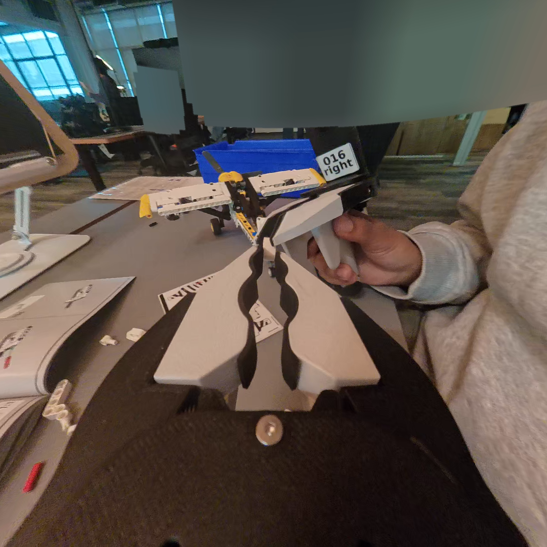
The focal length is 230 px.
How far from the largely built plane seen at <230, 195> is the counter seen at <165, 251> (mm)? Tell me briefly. 154 millimeters or so.
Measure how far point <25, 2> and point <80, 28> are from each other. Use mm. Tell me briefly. About 1223 millimeters.
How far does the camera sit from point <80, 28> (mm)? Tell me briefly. Somewhere near 4712 millimeters.
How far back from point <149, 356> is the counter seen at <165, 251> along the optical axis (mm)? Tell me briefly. 328 millimeters, approximately.
